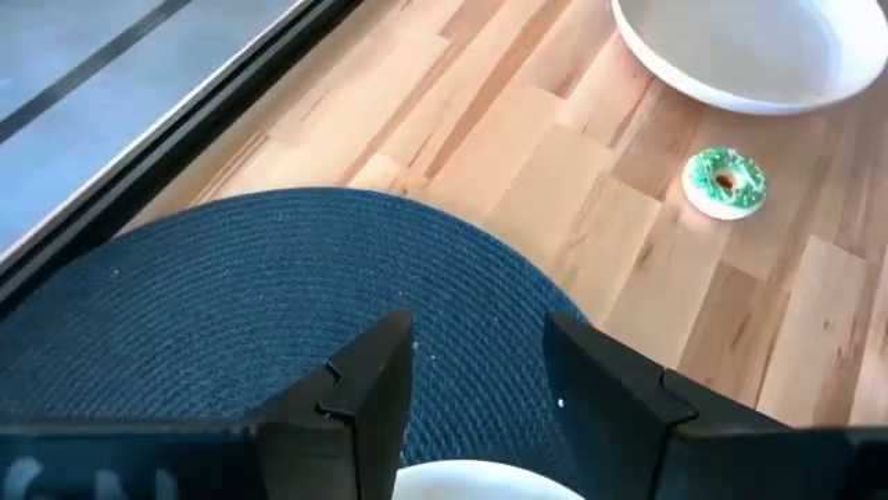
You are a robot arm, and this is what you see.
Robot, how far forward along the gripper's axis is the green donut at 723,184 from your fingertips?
7.4 in forward.
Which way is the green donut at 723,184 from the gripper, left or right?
Pretty sure it's right.
